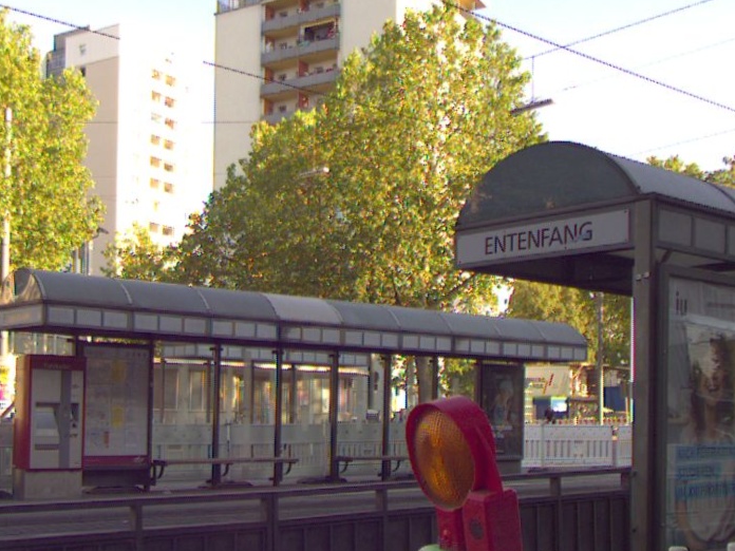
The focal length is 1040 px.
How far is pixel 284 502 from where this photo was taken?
1472cm

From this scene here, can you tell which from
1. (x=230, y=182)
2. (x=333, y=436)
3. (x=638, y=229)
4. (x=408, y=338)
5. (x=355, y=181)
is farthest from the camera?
(x=230, y=182)

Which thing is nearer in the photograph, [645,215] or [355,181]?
[645,215]

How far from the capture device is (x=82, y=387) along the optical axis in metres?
15.0

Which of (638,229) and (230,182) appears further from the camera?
(230,182)

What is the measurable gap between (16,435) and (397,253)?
3033cm

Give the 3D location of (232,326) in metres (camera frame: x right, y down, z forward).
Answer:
(-1.98, 0.72, 15.18)

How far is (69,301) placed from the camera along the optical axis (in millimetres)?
13276

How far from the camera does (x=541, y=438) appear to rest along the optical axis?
23639 millimetres

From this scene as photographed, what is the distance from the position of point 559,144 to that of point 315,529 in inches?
239

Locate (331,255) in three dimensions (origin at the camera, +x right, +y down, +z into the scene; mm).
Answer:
(-1814, -852, 50618)

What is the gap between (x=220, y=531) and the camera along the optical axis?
4566mm

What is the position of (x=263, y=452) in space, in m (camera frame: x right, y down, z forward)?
(-1.72, 2.79, 16.90)

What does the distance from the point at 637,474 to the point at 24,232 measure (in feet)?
118

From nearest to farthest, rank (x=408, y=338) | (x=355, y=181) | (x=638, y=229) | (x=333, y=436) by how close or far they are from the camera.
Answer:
(x=638, y=229), (x=408, y=338), (x=333, y=436), (x=355, y=181)

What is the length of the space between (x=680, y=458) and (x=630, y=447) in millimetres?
486

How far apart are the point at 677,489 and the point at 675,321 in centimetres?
106

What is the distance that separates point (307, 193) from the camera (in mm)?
55553

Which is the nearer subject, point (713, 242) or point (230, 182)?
point (713, 242)

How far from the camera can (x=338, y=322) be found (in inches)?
657

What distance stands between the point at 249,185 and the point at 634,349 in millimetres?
45788

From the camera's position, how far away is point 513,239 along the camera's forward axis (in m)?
7.64

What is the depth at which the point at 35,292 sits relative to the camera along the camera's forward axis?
42.9 ft
